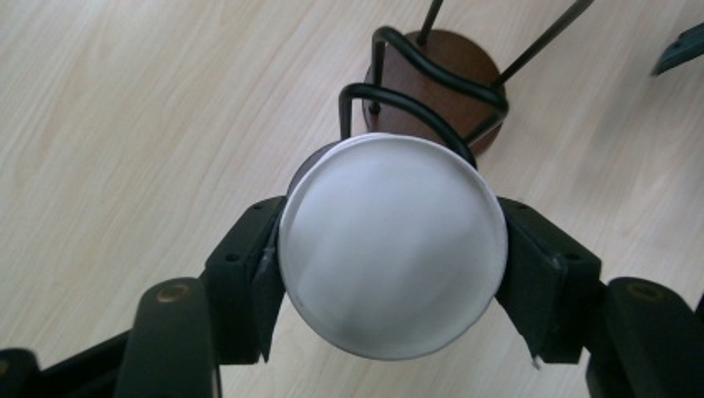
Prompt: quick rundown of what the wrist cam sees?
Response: Two black gripper fingers are on either side of a round white object, seen from above. Behind it is a stand with a round brown base and bent black rods, all on a pale wood-grain surface. Part of another dark object pokes in at the upper right edge.

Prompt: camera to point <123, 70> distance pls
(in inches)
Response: 10.9

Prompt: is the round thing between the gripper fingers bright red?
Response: No, it's white or light grey.

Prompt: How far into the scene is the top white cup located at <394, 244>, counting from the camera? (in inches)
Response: 3.3

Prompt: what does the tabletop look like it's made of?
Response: light wood or wood-look laminate

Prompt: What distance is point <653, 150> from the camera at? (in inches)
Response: 10.9

